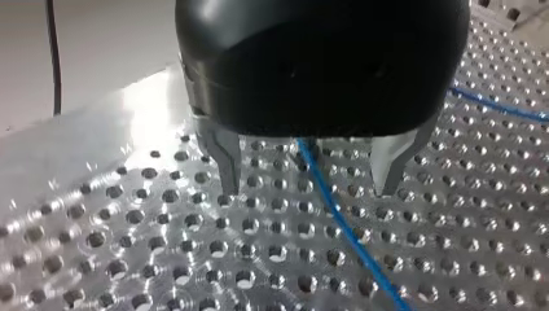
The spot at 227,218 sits 0.20 m from the camera.
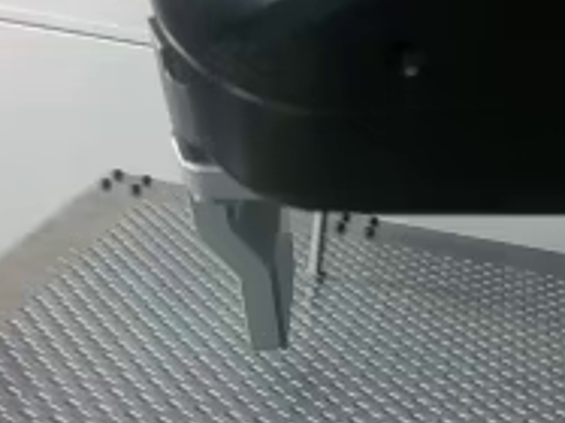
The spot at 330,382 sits 0.65 m from the camera.
